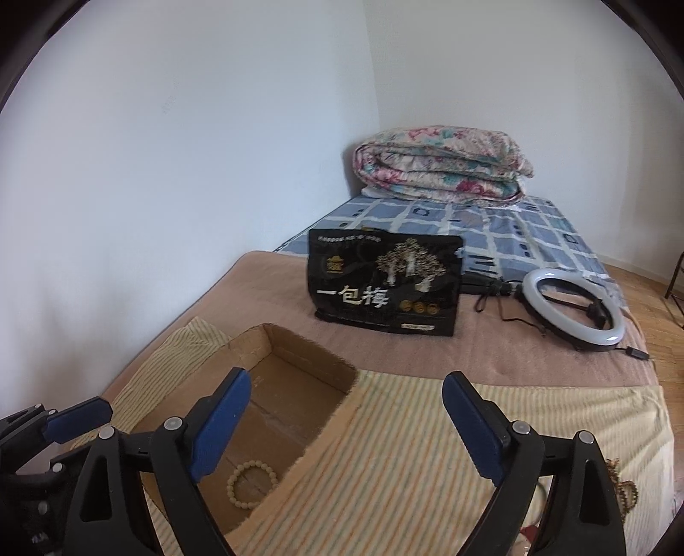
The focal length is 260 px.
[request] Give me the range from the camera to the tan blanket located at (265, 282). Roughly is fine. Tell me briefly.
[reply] Approximately 559mm.
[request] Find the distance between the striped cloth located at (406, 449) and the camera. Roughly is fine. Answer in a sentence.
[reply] The depth is 246mm.
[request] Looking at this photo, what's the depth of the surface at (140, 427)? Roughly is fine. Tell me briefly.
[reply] Estimated at 213mm.
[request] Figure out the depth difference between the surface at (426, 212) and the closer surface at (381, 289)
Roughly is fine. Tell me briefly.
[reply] Roughly 481mm.
